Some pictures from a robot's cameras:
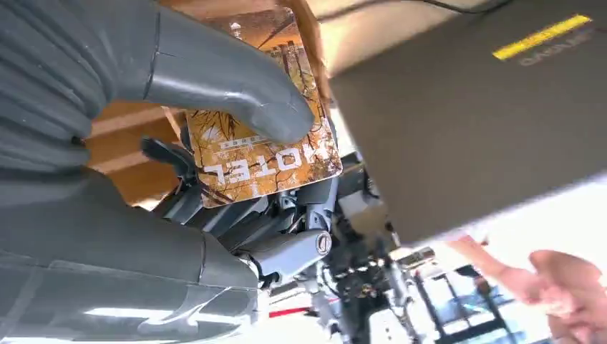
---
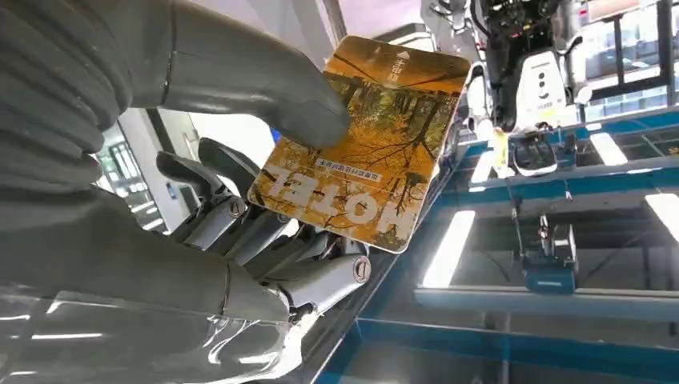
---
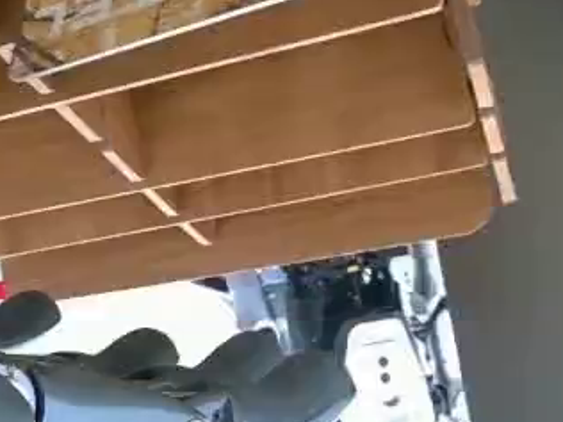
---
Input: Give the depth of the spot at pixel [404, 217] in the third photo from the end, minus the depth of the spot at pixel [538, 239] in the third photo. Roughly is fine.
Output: -10 centimeters
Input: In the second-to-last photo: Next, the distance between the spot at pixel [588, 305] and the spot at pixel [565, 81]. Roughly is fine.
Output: ~136 centimeters
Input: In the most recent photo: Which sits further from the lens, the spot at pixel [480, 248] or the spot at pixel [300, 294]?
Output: the spot at pixel [300, 294]
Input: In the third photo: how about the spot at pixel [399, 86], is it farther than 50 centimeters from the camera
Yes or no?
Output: no
